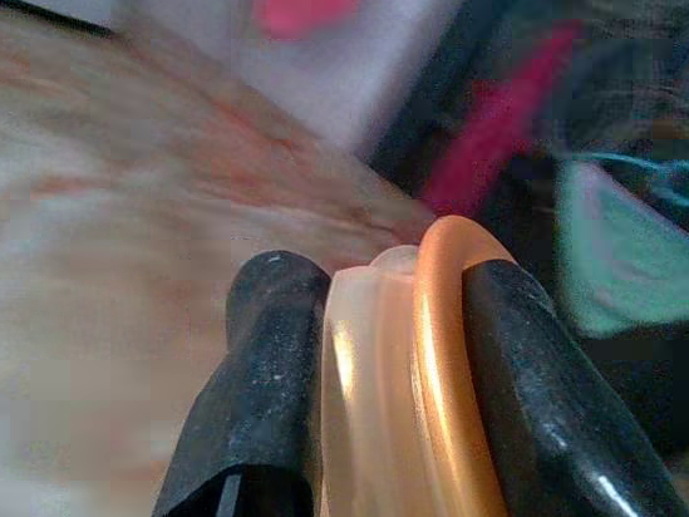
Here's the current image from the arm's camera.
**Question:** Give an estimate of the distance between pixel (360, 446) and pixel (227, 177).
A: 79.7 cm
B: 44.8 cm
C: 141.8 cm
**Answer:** B: 44.8 cm

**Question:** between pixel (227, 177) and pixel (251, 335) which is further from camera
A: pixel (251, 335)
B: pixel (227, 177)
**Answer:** B: pixel (227, 177)

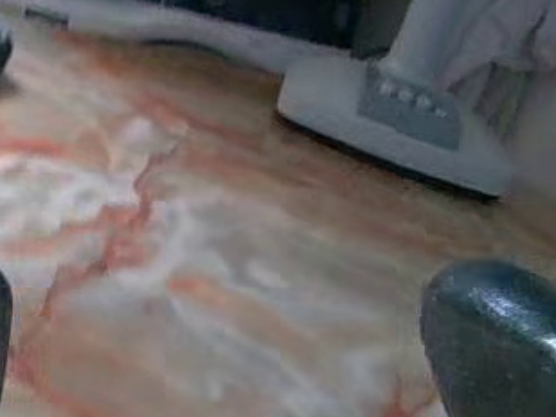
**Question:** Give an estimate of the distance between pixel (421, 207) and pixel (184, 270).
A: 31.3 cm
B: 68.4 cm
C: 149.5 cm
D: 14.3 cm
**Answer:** A: 31.3 cm

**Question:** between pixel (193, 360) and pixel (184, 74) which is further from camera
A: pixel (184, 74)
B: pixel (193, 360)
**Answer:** A: pixel (184, 74)

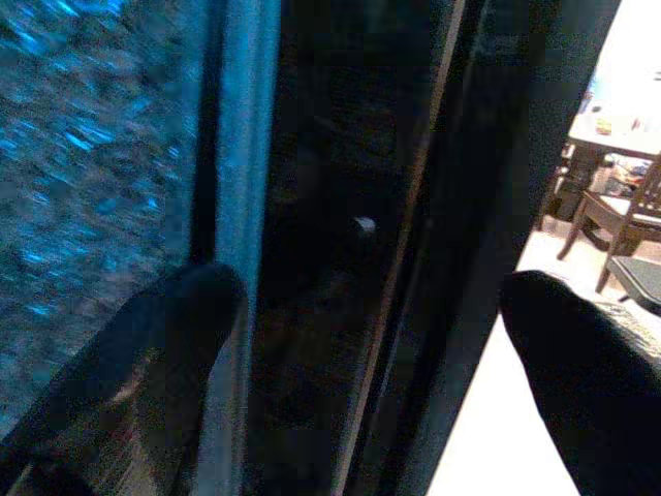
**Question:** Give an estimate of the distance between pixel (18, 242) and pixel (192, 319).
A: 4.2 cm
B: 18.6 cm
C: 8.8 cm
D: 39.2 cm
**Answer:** A: 4.2 cm

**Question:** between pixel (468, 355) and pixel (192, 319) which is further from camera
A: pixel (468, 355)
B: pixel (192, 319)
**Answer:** A: pixel (468, 355)

